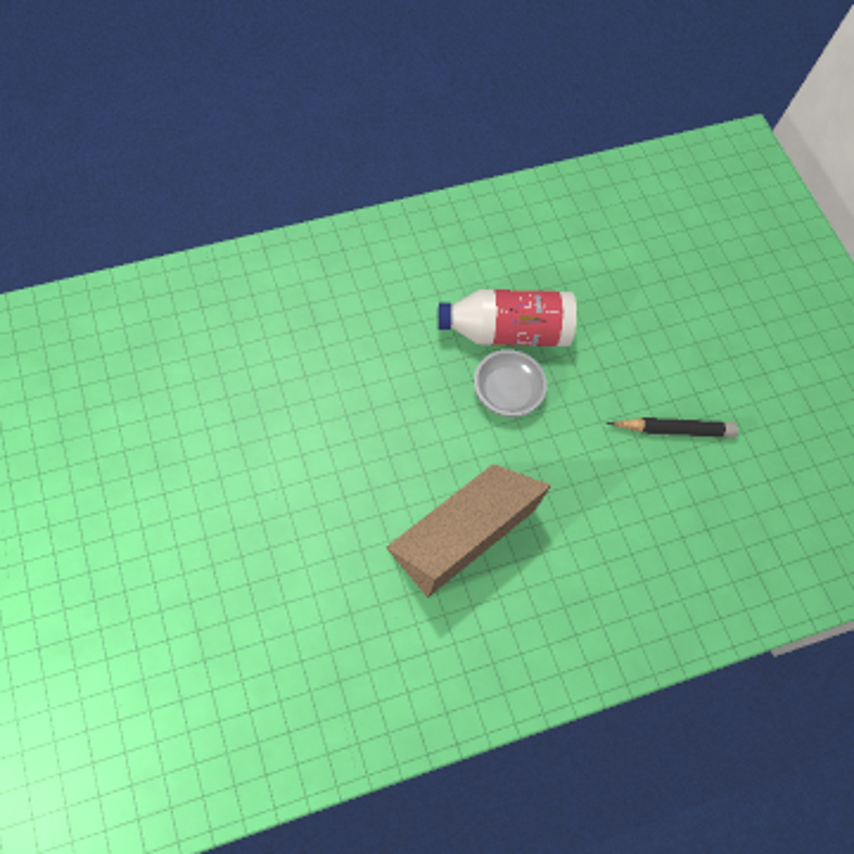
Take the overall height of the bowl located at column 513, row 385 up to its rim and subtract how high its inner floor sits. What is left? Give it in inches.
0.6
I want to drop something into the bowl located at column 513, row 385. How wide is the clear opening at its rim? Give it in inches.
2.9
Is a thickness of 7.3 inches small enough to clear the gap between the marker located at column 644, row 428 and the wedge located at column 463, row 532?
no
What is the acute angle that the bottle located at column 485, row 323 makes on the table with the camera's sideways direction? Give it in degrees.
1
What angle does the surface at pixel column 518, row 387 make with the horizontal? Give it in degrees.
2
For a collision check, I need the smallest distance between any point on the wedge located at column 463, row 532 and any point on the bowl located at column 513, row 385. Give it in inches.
2.1
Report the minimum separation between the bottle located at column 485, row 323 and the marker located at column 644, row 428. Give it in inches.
3.8
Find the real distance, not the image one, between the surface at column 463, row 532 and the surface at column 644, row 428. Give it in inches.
9.8
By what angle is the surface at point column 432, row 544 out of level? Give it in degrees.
50
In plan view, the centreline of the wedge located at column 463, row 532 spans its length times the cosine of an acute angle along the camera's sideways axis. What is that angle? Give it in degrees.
40
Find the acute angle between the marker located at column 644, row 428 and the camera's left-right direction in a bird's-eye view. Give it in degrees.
1
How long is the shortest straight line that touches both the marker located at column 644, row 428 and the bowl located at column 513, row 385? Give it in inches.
2.9
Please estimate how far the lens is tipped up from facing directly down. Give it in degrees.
24
